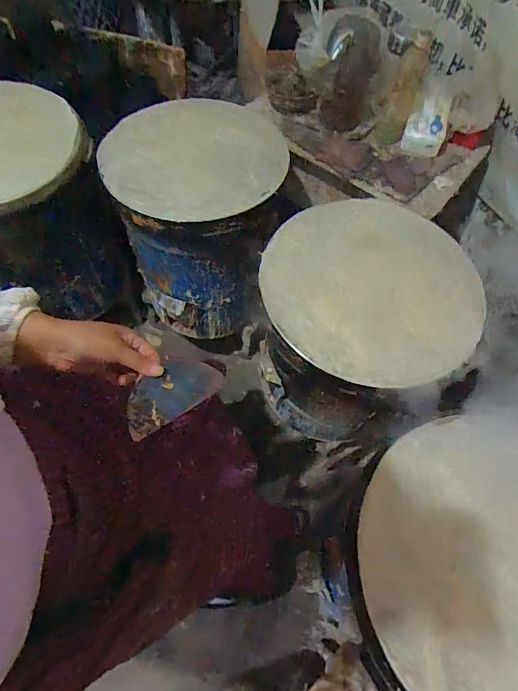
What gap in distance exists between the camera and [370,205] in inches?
29.64

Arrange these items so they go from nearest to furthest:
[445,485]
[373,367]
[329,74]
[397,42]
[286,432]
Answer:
[445,485]
[373,367]
[397,42]
[329,74]
[286,432]

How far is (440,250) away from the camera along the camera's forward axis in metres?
0.722

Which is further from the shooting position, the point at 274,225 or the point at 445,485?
the point at 274,225

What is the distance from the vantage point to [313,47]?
108.8 centimetres

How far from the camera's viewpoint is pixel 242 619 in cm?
101.8

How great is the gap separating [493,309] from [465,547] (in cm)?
83.1

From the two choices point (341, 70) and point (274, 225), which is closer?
point (274, 225)

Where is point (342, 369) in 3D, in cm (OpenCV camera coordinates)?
(12.8, 3.7, 59.5)

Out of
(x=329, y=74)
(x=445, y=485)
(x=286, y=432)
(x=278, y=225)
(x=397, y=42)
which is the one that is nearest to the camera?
(x=445, y=485)

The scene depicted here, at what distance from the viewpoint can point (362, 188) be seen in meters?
0.896

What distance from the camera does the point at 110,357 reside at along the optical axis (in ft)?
1.482

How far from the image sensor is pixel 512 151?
92.5cm

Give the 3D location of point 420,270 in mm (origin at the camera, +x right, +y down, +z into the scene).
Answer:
(292, -134, 696)

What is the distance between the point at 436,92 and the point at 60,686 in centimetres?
124.8

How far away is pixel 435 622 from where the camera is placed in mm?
462

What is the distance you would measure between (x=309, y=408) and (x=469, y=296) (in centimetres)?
36.1

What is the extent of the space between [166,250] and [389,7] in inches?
42.07

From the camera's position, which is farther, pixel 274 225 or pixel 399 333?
pixel 274 225

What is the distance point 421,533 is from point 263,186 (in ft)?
2.163

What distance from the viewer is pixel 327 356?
59.8cm

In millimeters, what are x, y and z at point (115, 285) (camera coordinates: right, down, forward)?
(-416, -175, 1123)

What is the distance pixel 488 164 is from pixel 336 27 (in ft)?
1.746
